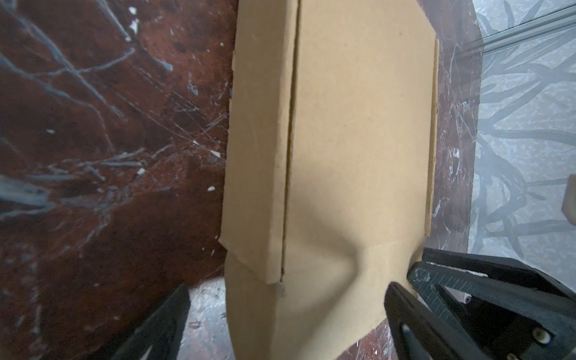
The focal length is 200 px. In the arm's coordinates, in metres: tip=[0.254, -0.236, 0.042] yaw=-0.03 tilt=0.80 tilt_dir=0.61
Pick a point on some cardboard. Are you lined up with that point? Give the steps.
Cardboard: pixel (328, 185)
Spot straight below the gripper: (285, 296)
Gap right in the picture ≈ 0.011 m
Gap up in the picture ≈ 0.048 m
Picture right, in the arm's axes = (cos(yaw), sin(yaw)) = (cos(-0.03), sin(-0.03)) = (1.000, -0.030)
Picture up, in the arm's axes = (-sin(yaw), cos(yaw)) = (0.030, 1.000)
Move = gap right × picture right + gap up × picture up = 0.011 × (1.000, -0.030) + 0.048 × (0.030, 1.000) = (0.012, 0.048) m
Target = tip + move = (0.254, -0.236) + (0.012, 0.048) = (0.266, -0.188) m
Distance to move = √(0.012² + 0.048²) = 0.049 m
Lined up (within 0.02 m)? 0.049 ≥ 0.02, so no
